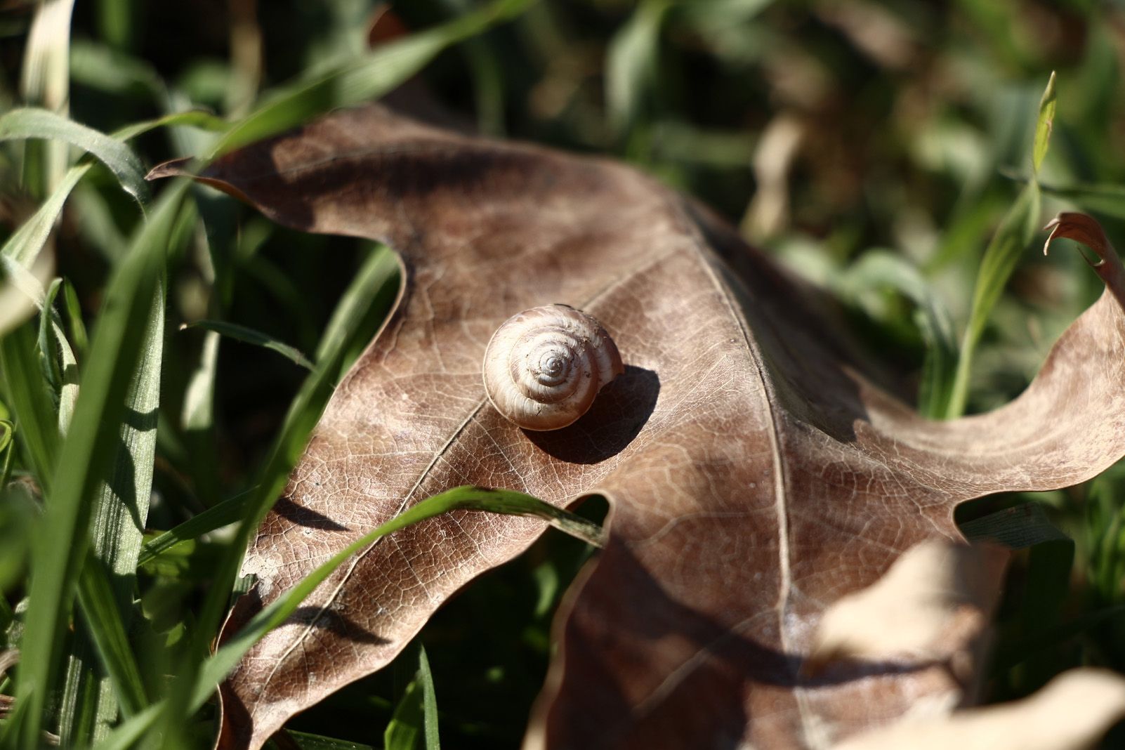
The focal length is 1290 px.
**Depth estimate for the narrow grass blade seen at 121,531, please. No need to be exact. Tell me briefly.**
That's 4 inches.

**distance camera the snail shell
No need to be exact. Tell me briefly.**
4 inches from the camera.

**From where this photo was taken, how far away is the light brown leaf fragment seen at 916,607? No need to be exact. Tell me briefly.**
4 inches or so.

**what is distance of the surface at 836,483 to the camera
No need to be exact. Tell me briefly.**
I'd say 4 inches.

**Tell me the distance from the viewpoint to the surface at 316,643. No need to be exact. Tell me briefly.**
4 inches, roughly.

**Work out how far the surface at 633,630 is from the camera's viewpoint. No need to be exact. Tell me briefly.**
The surface at 633,630 sits about 4 inches away.

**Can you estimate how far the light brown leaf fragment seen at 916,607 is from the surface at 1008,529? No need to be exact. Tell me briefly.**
Straight line: 1 inch.

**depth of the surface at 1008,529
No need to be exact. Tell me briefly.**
It's roughly 5 inches from the lens.

